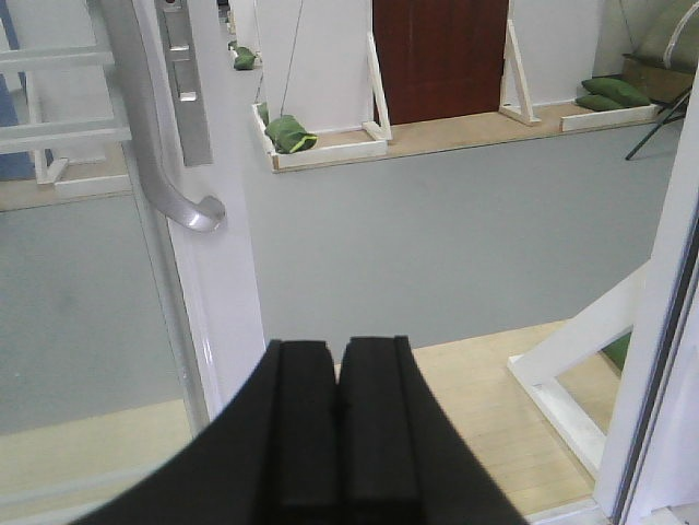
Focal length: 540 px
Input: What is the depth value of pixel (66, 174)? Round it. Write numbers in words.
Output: fifty centimetres
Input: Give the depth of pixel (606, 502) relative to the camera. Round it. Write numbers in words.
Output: one hundred centimetres
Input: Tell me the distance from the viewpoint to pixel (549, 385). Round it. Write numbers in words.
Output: one hundred twenty-eight centimetres
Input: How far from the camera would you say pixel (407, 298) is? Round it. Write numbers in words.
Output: one hundred seventy-two centimetres
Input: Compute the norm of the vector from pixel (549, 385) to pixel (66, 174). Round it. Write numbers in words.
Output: one hundred sixteen centimetres
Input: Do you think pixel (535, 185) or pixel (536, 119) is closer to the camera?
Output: pixel (535, 185)
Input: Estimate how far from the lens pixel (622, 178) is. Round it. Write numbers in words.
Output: two hundred forty-four centimetres
